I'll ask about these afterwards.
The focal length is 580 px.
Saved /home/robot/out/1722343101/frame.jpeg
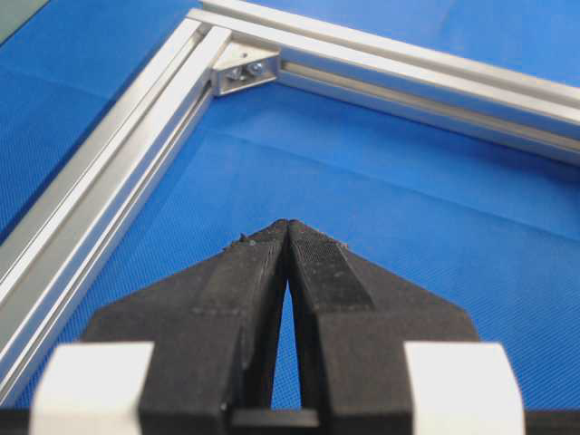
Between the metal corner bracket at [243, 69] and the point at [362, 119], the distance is 3.0 in.
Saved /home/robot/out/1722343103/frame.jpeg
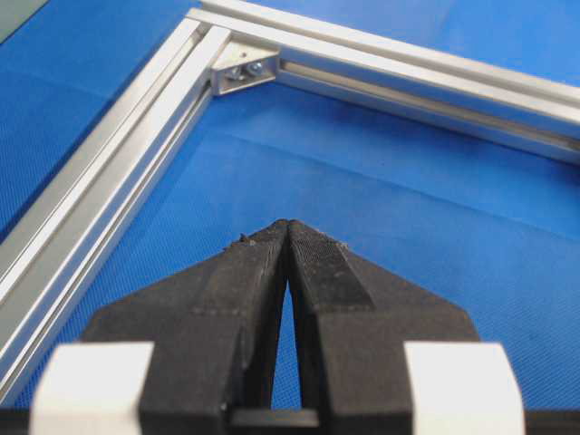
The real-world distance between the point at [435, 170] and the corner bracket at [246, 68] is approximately 4.9 in.
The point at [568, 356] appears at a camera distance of 9.6 in.
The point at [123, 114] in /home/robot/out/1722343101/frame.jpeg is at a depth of 11.4 in.
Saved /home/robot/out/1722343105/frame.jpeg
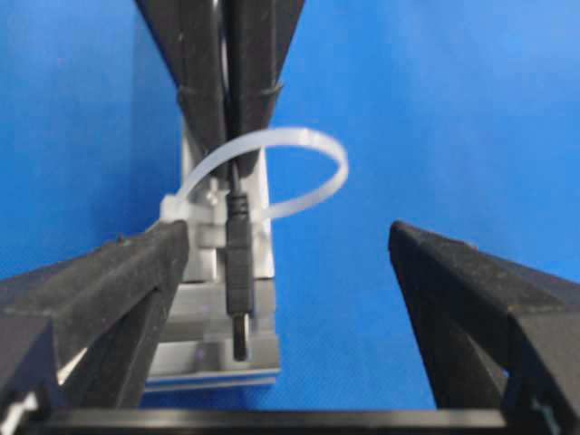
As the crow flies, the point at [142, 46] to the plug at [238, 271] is 5.7 in.
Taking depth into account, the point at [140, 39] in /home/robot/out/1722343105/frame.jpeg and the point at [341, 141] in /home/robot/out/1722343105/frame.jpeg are 4.1 in apart.
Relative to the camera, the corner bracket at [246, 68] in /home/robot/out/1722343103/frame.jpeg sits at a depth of 13.3 in.
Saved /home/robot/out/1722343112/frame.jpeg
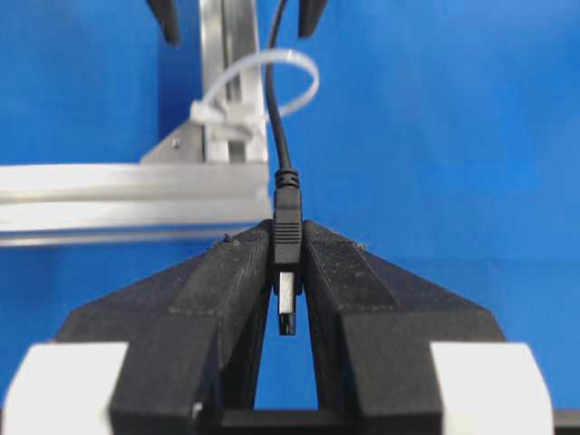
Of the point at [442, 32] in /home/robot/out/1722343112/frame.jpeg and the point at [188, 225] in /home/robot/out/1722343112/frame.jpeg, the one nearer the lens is the point at [188, 225] in /home/robot/out/1722343112/frame.jpeg.
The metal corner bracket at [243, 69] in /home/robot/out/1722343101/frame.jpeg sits 13.3 in from the camera.
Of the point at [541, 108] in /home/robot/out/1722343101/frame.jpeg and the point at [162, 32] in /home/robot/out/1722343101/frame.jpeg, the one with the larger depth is the point at [162, 32] in /home/robot/out/1722343101/frame.jpeg.
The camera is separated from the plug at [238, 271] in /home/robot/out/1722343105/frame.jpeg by 6.3 in.
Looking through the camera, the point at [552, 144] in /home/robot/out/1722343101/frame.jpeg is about 12.4 in away.
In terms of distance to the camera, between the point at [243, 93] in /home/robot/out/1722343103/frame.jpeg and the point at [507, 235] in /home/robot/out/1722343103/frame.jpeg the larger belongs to the point at [243, 93] in /home/robot/out/1722343103/frame.jpeg.
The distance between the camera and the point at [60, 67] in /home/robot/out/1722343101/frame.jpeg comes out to 13.6 in.
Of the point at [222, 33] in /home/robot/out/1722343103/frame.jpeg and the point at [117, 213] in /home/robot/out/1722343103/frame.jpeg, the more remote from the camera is the point at [222, 33] in /home/robot/out/1722343103/frame.jpeg.
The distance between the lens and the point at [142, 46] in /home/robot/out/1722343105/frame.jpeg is 10.3 in.
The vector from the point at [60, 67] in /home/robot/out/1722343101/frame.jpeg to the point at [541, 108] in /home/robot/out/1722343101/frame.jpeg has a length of 10.9 in.
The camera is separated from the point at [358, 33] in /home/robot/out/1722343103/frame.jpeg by 13.6 in.
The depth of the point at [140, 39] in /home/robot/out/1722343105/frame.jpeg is 10.3 in.
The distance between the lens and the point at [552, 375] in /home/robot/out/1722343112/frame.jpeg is 11.1 in.
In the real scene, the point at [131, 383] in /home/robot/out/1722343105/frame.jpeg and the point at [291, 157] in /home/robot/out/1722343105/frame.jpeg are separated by 5.6 in, point to point.
